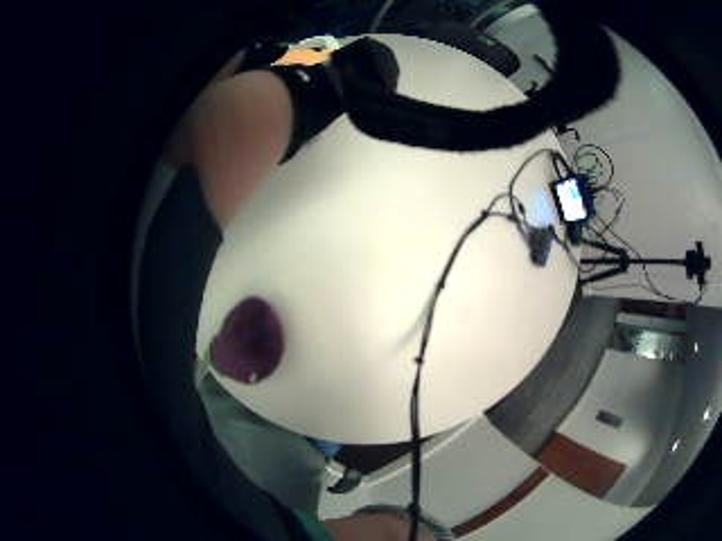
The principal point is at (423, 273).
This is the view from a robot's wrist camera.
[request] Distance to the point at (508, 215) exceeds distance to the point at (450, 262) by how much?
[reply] Roughly 6.0 centimeters farther from the camera.
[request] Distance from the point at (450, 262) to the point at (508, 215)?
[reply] Approximately 17.5 centimeters.
